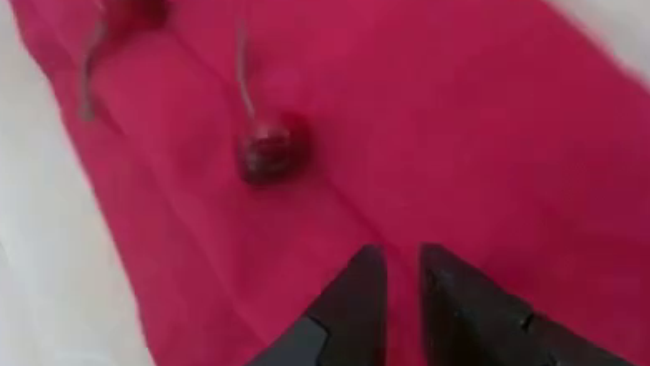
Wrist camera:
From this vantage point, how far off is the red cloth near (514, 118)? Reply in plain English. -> That's 0.130 m.
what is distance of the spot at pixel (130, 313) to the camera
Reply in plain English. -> Maybe 0.164 m.
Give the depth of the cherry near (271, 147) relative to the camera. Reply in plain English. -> Roughly 0.142 m from the viewpoint.
